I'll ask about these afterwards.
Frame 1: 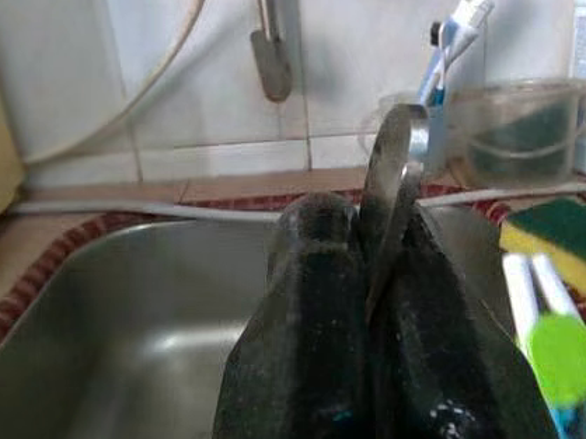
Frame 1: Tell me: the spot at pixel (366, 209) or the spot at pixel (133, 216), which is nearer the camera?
the spot at pixel (366, 209)
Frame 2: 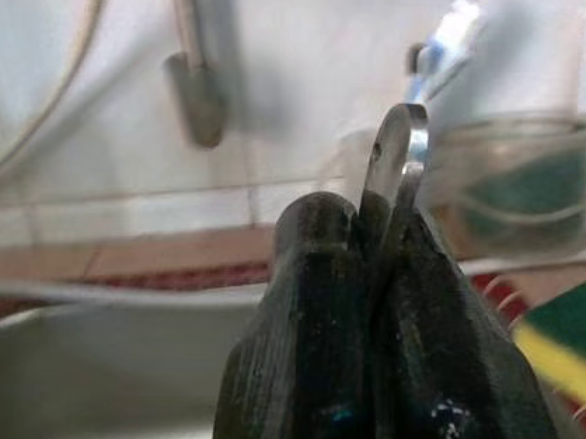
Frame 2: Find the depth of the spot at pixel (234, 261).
roughly 449 millimeters
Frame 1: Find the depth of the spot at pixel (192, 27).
roughly 517 millimeters
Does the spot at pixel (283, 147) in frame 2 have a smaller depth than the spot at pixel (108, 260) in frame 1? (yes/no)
yes
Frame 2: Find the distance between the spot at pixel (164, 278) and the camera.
roughly 438 millimeters
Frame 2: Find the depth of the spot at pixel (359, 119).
roughly 463 millimeters
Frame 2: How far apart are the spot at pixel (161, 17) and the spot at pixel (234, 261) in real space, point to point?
roughly 195 millimeters
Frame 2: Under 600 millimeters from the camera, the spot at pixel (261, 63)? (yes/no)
yes
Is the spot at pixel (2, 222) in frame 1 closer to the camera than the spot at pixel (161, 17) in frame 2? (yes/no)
no
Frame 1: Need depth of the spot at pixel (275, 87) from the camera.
roughly 517 millimeters
